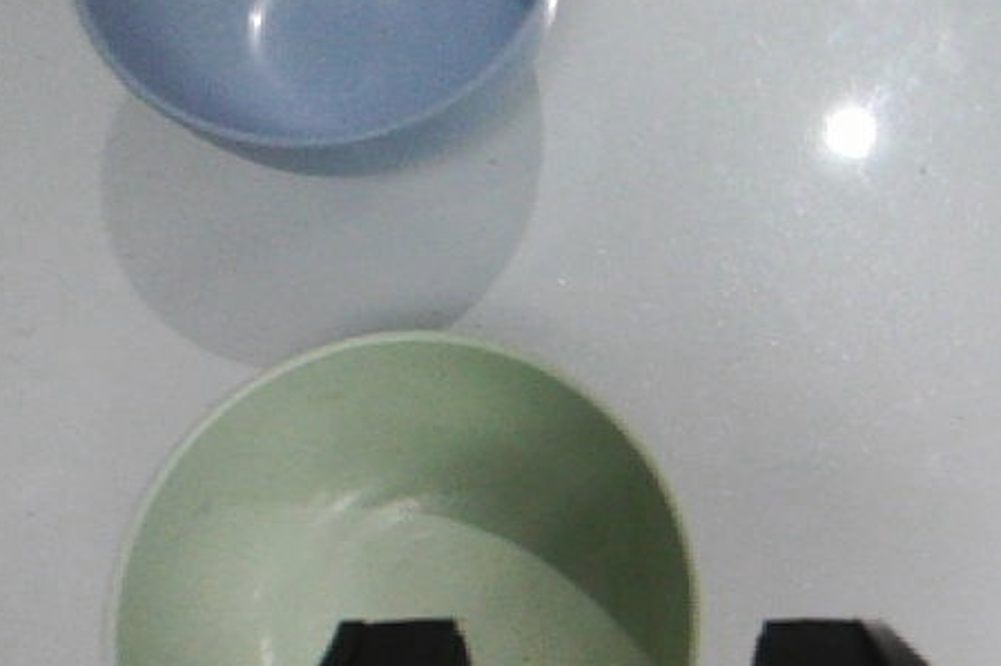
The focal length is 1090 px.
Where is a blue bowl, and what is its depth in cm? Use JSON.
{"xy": [284, 23], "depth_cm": 35.3}
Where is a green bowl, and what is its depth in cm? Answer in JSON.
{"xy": [397, 477], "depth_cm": 29.2}
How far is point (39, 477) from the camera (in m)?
0.322
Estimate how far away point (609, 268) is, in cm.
33.0
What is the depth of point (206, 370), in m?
0.327
